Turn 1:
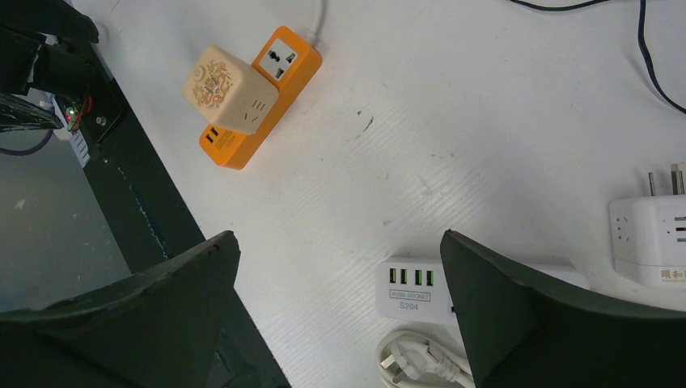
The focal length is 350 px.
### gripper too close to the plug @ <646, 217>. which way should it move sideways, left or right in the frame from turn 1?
Left

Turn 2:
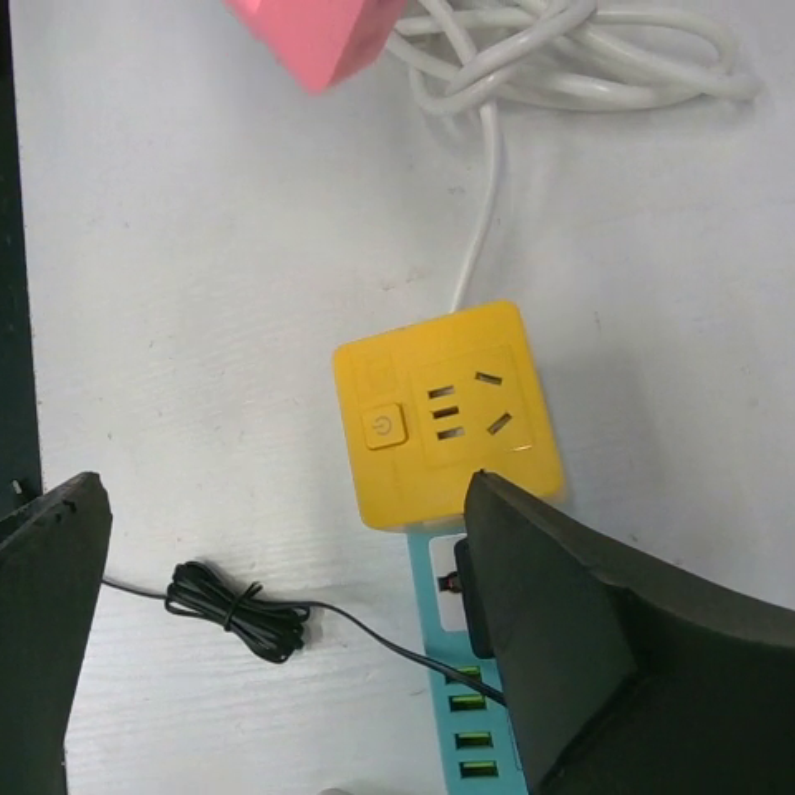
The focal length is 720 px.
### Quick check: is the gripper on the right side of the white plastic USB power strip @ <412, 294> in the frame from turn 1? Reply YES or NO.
NO

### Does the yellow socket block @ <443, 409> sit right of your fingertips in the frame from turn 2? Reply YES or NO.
YES

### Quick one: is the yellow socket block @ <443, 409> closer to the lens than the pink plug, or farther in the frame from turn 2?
Farther

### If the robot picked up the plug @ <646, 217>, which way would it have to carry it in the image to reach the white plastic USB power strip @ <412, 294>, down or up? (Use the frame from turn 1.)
Down

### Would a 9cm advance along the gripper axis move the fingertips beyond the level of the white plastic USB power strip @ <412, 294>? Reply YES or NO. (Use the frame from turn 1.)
YES

